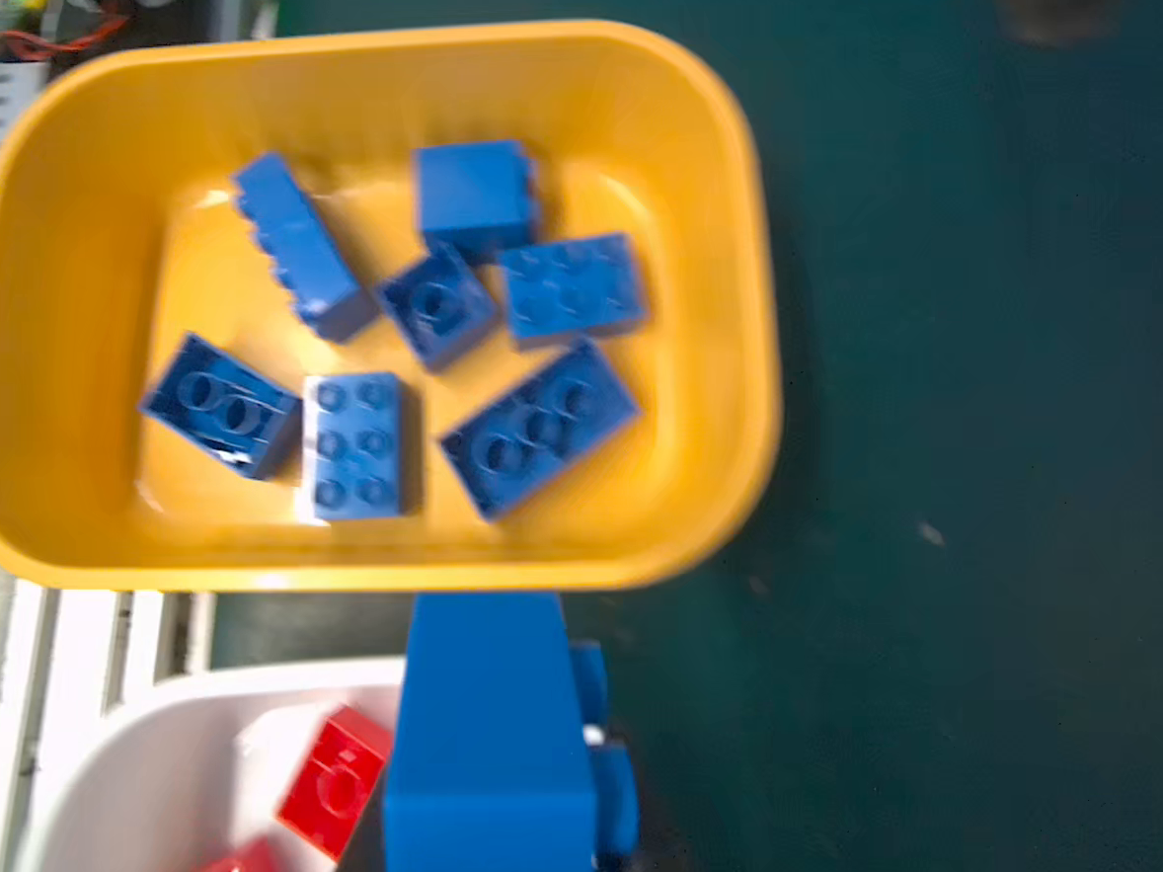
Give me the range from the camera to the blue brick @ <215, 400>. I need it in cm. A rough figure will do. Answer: 24 centimetres
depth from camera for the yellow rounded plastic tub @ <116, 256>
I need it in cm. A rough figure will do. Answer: 26 centimetres
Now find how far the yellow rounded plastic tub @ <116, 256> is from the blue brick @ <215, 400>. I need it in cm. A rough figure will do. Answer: 8 centimetres
